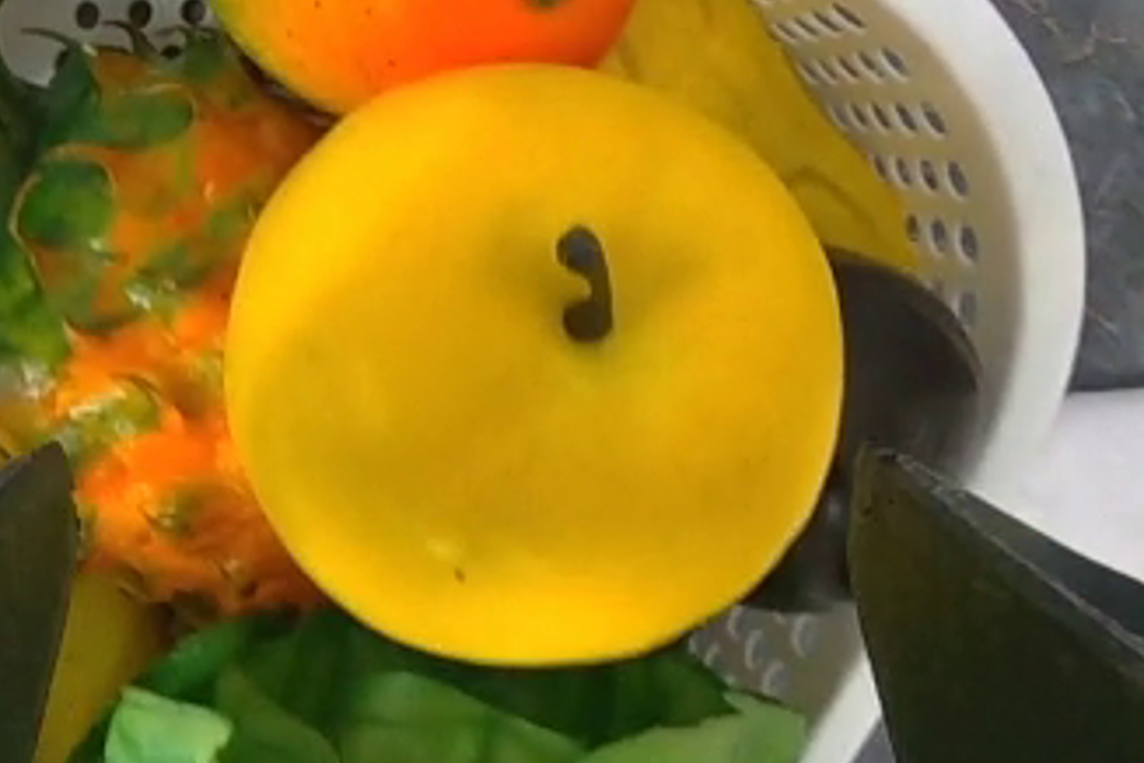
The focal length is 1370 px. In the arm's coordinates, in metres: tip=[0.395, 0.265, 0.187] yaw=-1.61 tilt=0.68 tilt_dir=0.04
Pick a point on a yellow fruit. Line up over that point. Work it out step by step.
Yellow fruit: pixel (533, 337)
Going straight down, the gripper lands at: (461, 477)
Gap right in the image ≈ 0.008 m
Gap up in the image ≈ 0.014 m
Image right, in the arm's axes = (cos(yaw), sin(yaw)) = (cos(-1.61), sin(-1.61)) = (-0.039, -0.999)
Image up, in the arm's axes = (-sin(yaw), cos(yaw)) = (0.999, -0.039)
Move = gap right × image right + gap up × image up = 0.008 × (-0.039, -0.999) + 0.014 × (0.999, -0.039) = (0.014, -0.009) m
Goal = tip + move = (0.395, 0.265) + (0.014, -0.009) = (0.409, 0.256) m
Distance to move = √(0.014² + (-0.009)²) = 0.017 m
Already lined up (within 0.02 m)? 0.017 < 0.02, so yes
